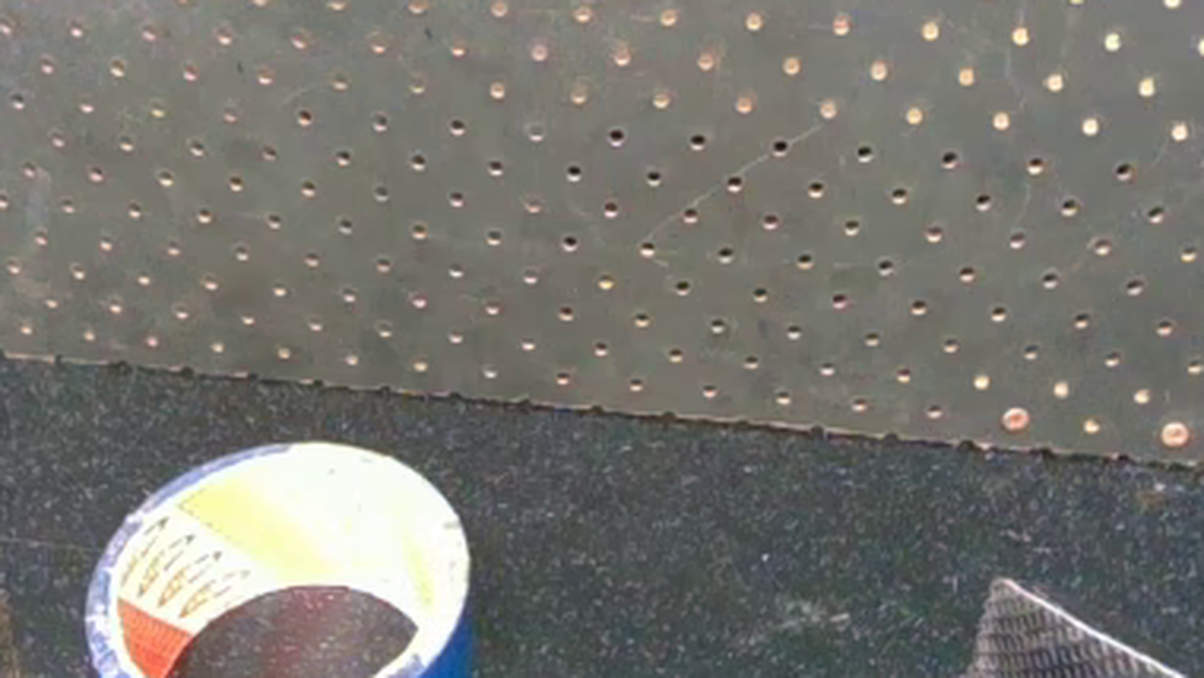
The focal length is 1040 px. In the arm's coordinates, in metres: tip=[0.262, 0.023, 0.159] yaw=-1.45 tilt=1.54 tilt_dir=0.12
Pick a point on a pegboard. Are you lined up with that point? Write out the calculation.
Pegboard: pixel (815, 68)
Going straight down, the gripper lands: below the image
Offset right in the image ≈ 0.092 m
Offset up in the image ≈ 0.236 m
Image right, in the arm's axes = (cos(yaw), sin(yaw)) = (cos(-1.45), sin(-1.45)) = (0.121, -0.993)
Image up, in the arm's axes = (-sin(yaw), cos(yaw)) = (0.993, 0.121)
Move = offset right × image right + offset up × image up = 0.092 × (0.121, -0.993) + 0.236 × (0.993, 0.121) = (0.245, -0.063) m
New position = tip + move = (0.262, 0.023) + (0.245, -0.063) = (0.507, -0.040) m
Distance to move = √(0.245² + (-0.063)²) = 0.253 m
Lined up (within 0.02 m)? 0.253 ≥ 0.02, so no
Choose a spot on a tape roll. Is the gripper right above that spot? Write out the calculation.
Tape roll: pixel (283, 635)
Going straight down, the gripper lands: below the image
Offset right in the image ≈ -0.060 m
Offset up in the image ≈ 0.127 m
Image right, in the arm's axes = (cos(yaw), sin(yaw)) = (cos(-1.45), sin(-1.45)) = (0.121, -0.993)
Image up, in the arm's axes = (-sin(yaw), cos(yaw)) = (0.993, 0.121)
Move = offset right × image right + offset up × image up = -0.060 × (0.121, -0.993) + 0.127 × (0.993, 0.121) = (0.119, 0.075) m
New position = tip + move = (0.262, 0.023) + (0.119, 0.075) = (0.381, 0.098) m
Distance to move = √(0.119² + 0.075²) = 0.141 m
Lined up (within 0.02 m)? 0.141 ≥ 0.02, so no
